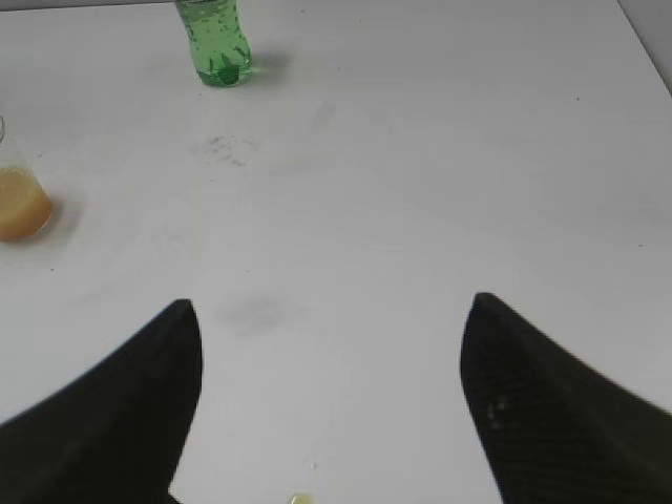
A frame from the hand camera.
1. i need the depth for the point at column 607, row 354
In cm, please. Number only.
34.0
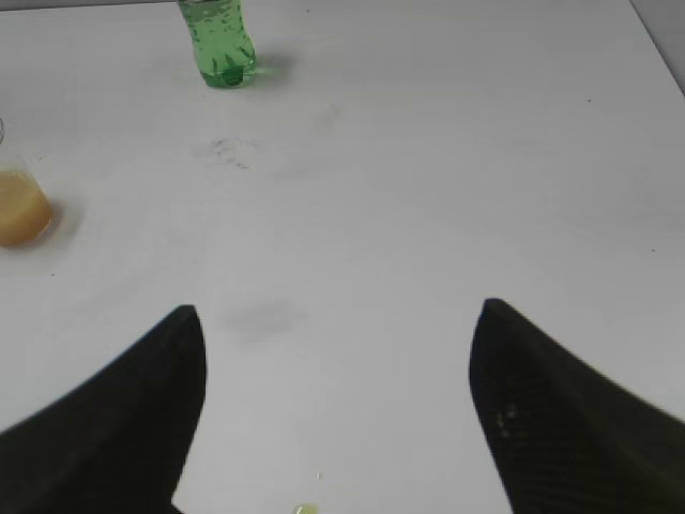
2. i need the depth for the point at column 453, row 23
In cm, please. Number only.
58.8
